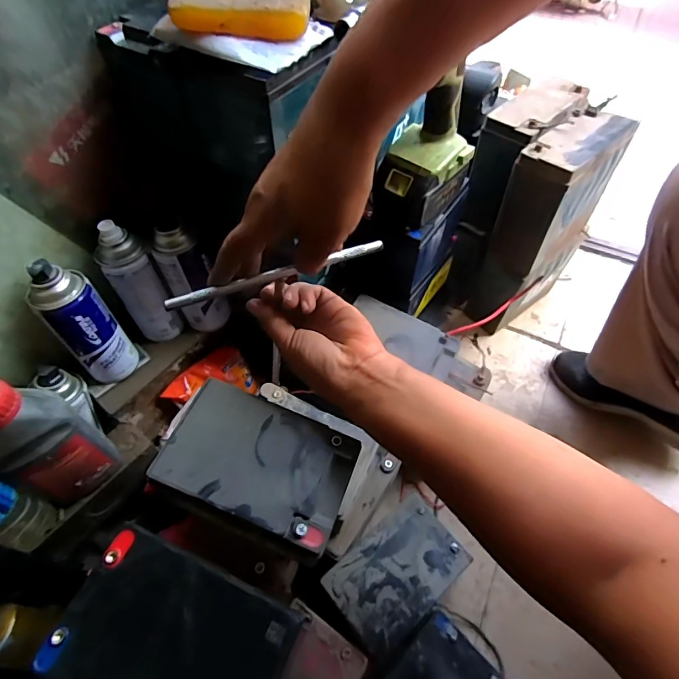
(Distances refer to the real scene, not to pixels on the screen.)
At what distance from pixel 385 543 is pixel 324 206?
0.396m

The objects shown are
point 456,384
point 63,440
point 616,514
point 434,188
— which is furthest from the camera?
point 456,384

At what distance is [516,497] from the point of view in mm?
263

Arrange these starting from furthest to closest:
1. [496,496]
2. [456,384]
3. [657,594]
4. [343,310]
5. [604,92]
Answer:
[604,92]
[456,384]
[343,310]
[496,496]
[657,594]

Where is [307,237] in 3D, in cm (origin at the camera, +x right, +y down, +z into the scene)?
(-2.0, -6.2, 25.8)

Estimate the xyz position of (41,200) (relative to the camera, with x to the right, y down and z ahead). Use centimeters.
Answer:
(-29.2, -13.6, 41.5)

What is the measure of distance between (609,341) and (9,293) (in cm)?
71.6

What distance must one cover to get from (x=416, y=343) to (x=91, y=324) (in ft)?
1.216

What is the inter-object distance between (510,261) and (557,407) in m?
0.258

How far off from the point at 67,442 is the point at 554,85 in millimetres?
781

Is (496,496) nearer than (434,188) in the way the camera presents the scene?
Yes

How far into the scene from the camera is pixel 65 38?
1.216 ft

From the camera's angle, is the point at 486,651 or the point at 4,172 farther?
the point at 486,651

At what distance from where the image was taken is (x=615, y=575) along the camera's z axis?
22.1 centimetres

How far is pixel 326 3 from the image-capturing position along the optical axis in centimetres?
36.6

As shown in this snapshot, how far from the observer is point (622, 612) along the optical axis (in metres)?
0.213

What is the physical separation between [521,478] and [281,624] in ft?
0.597

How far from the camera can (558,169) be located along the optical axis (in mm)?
509

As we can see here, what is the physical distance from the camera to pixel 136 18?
39.2 cm

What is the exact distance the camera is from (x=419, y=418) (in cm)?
30.8

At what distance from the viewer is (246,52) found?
0.324 metres

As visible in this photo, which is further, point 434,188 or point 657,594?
point 434,188

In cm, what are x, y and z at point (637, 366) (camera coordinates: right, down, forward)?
(40.0, 3.6, 56.9)
